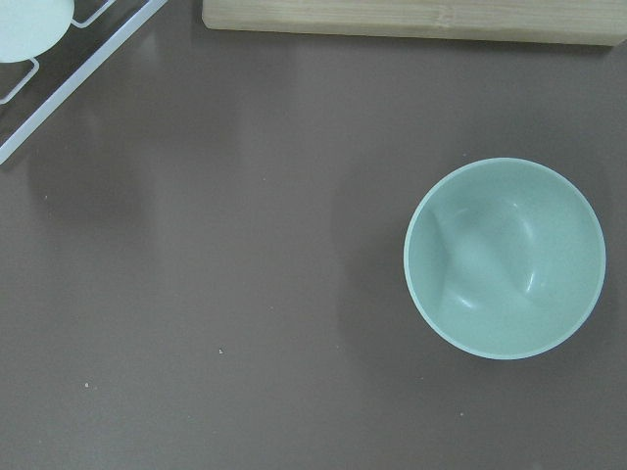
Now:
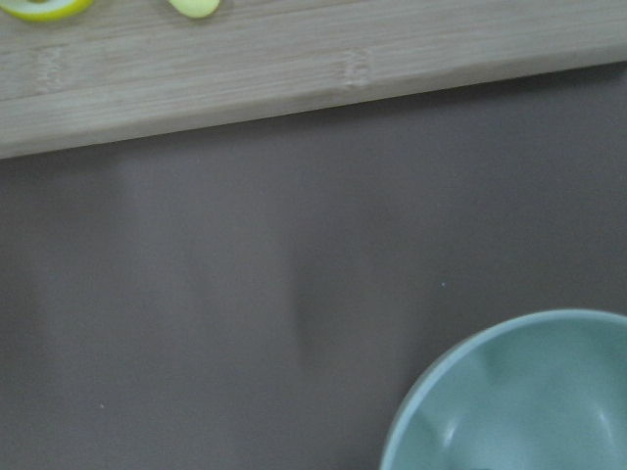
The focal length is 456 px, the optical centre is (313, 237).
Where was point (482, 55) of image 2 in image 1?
[520, 23]
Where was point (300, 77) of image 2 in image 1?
[412, 16]
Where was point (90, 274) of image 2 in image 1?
[270, 105]
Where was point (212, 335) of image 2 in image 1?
[330, 152]
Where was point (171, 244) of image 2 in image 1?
[318, 98]
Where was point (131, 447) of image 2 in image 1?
[277, 201]
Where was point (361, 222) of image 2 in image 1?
[426, 108]
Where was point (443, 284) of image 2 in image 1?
[464, 153]
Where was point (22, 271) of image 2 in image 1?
[233, 96]
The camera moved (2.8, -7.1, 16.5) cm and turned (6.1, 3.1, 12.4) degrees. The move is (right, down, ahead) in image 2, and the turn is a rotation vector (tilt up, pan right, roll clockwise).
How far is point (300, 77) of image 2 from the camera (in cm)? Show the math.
Match in image 1: (412, 16)
Lens distortion: small
With the camera's turn undone = (412, 16) rotated by (-6.1, -3.1, -12.4) degrees = (341, 62)
Disparity in x = 341 - 300 = 41 px
Pixels from centre = 341 - 313 = 28 px
Depth = (focal length * move right - pixels from centre * move ahead) / disparity = (456 * 2.8 - 28 * 16.5) / 41 = (1276.8 - 462) / 41 = 814.8 / 41 = 19.9 cm
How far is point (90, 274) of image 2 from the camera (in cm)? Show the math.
Match in image 1: (270, 105)
Lens distortion: small
With the camera's turn undone = (270, 105) rotated by (-6.1, -3.1, -12.4) degrees = (225, 170)
Disparity in x = 225 - 90 = 135 px
Pixels from centre = 225 - 313 = -88 px
Depth = (focal length * move right - pixels from centre * move ahead) / disparity = (456 * 2.8 - (-88) * 16.5) / 135 = (1276.8 - (-1452)) / 135 = 2728.8 / 135 = 20.2 cm
